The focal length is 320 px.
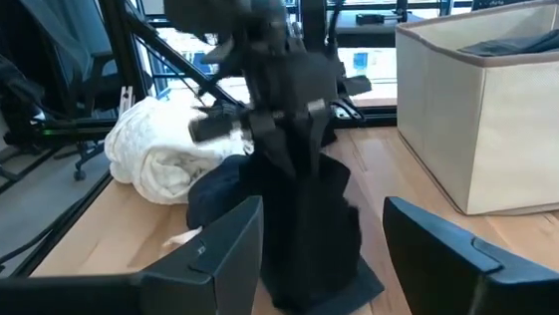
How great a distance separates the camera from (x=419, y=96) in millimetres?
494

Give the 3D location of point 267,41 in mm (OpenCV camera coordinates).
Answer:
(-10, -99, 274)

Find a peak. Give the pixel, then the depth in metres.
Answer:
(299, 174), 0.314 metres

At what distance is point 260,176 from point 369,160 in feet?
0.90

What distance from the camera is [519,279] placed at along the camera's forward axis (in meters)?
0.05

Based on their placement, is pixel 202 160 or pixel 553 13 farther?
pixel 553 13

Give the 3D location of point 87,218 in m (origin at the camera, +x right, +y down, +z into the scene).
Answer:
(-0.262, 0.084, 0.460)

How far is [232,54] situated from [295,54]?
58mm

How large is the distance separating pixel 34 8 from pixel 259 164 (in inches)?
100.37

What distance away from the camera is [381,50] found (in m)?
1.01

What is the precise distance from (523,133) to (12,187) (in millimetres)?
3033

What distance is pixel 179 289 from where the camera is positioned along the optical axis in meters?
0.05

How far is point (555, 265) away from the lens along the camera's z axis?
12.64 inches

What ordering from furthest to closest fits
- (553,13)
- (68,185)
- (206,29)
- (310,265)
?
(68,185) > (553,13) > (310,265) > (206,29)

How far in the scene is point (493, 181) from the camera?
0.38 metres

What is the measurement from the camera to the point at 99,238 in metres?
0.42

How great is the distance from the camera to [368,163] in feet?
1.77

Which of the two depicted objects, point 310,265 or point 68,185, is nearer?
point 310,265
